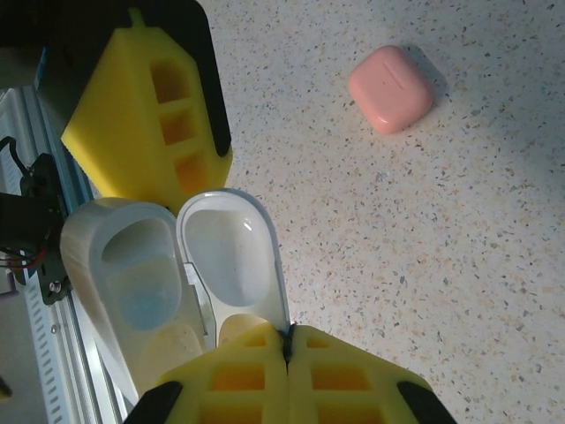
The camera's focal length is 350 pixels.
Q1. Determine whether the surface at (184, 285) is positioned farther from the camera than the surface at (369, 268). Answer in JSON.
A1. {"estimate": false}

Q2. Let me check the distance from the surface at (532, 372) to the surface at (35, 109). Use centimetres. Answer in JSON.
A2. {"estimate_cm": 65.6}

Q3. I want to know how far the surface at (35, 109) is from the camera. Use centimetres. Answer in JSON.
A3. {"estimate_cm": 51.7}

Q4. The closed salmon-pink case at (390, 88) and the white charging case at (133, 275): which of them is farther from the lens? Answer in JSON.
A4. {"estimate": "closed salmon-pink case"}

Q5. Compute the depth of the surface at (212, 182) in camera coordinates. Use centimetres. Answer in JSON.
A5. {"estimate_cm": 9.5}

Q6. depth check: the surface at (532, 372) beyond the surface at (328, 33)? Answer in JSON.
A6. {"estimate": false}

